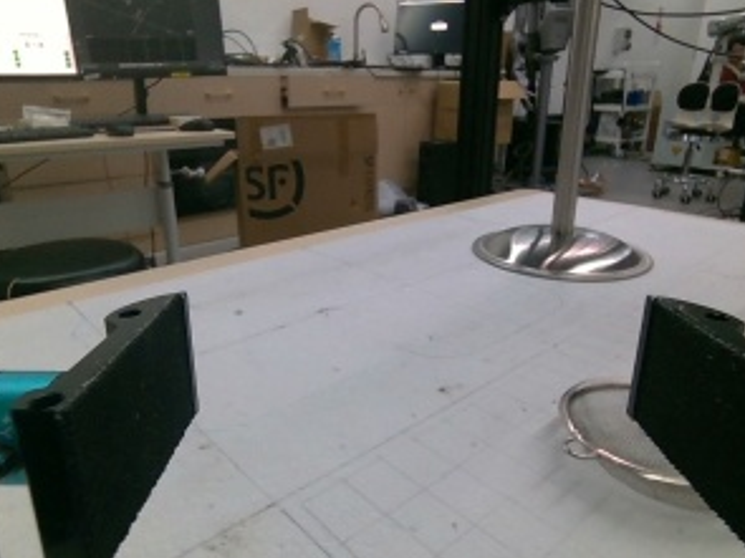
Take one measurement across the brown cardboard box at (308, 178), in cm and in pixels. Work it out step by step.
True size ≈ 50.5 cm
Opposite edges: (237, 181), (376, 177)
Size in the image = √((376 - 237)² + (181 - 177)²) = 139 px
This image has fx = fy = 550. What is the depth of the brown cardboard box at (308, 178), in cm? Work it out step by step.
Distance from the camera = focal length × true size / size in the image = 550 × 50.5 / 139 = 199.8 cm
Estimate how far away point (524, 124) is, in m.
3.605
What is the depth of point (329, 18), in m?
3.165
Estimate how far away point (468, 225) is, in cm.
56.7
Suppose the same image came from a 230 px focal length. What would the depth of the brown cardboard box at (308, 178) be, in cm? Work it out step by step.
Distance from the camera = focal length × true size / size in the image = 230 × 50.5 / 139 = 83.6 cm
